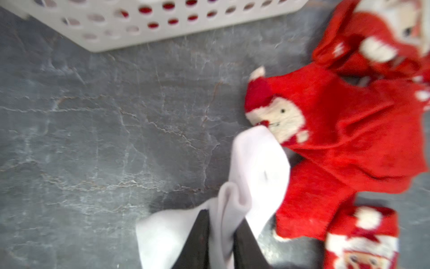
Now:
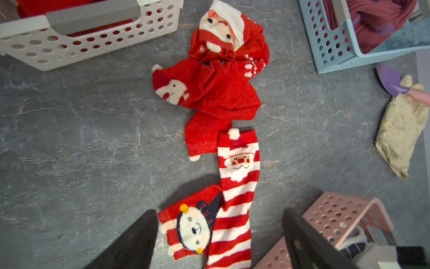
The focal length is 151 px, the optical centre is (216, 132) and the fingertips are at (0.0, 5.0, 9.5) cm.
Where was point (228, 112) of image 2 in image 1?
[372, 180]
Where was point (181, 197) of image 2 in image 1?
out of view
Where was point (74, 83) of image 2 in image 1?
[129, 77]
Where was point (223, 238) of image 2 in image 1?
out of view
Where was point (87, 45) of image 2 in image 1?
[160, 17]
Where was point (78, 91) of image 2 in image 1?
[132, 91]
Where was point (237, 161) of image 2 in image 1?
[358, 266]
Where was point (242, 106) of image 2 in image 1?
[399, 174]
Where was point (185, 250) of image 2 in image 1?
out of view
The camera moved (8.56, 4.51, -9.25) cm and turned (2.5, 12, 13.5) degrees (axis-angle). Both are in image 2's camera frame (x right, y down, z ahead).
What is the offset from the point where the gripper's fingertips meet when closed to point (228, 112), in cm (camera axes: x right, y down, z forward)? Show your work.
Same point in image 1: (372, 180)
Lens distortion: small
Corrected for the turn = (372, 180) rotated by (-2.5, -12, -13.5) degrees = (325, 150)
Shift in x = 325 - 228 = 97 px
Pixels from centre = 325 - 216 = 109 px
Depth = (focal length * move right - pixels from centre * move ahead) / shift = (151 * 8.56 - 109 * (-9.25)) / 97 = (1292.56 - (-1008.25)) / 97 = 2300.81 / 97 = 23.7 cm
Right of the camera = (x - centre x) * depth / focal length = (228 - 216) * 23.7 / 151 = 1.9 cm
Down from the camera = (y - centre y) * depth / focal length = (112 - 132) * 23.7 / 151 = -3.1 cm
Offset = (right, down, depth) - fingertips = (1.9, -3.1, 23.7) - (0.0, 5.0, 9.5) = (1.9, -8.1, 14.2) cm
Between the fingers? no
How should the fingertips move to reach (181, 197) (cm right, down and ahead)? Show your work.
Same point in image 1: out of view, so can't triangulate
Depth: about 23.7 cm
Right of the camera: about -5.5 cm
Down from the camera: about 9.6 cm
Offset = (right, down, depth) - fingertips = (-5.5, 9.6, 23.7) - (0.0, 5.0, 9.5) = (-5.5, 4.6, 14.2) cm
Between the fingers? no
